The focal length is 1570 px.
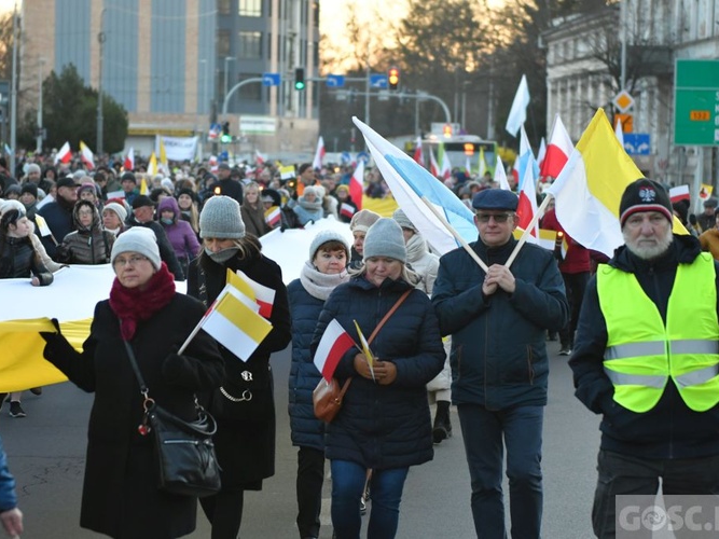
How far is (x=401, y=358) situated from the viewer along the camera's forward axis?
23.0 ft

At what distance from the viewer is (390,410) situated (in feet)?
23.0

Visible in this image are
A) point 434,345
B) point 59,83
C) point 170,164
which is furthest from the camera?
point 59,83

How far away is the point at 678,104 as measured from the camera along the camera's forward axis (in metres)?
34.8

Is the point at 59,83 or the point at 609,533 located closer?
the point at 609,533

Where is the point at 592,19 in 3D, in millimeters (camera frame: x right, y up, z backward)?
(9899, 10610, -67018)

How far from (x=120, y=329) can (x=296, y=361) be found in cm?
177

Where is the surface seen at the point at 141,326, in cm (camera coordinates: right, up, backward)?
(-87, -23, -631)

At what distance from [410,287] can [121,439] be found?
1609 millimetres

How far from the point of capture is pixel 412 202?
904 cm

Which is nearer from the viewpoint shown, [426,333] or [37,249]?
[426,333]

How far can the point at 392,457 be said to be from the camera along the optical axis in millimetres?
6970

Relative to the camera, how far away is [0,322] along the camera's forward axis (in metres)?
7.70

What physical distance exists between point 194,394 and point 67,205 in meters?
9.45

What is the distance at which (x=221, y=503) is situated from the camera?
742cm

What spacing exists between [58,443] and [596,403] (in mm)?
6250

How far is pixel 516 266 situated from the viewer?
724cm

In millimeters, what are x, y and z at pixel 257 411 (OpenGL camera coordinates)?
(-486, -673, -7469)

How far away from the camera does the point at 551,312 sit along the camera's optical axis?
7042 millimetres

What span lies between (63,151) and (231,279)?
32609 millimetres

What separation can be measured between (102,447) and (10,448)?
17.0 feet

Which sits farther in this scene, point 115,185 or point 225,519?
point 115,185

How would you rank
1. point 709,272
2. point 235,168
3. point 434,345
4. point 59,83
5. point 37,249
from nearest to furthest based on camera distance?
1. point 709,272
2. point 434,345
3. point 37,249
4. point 235,168
5. point 59,83
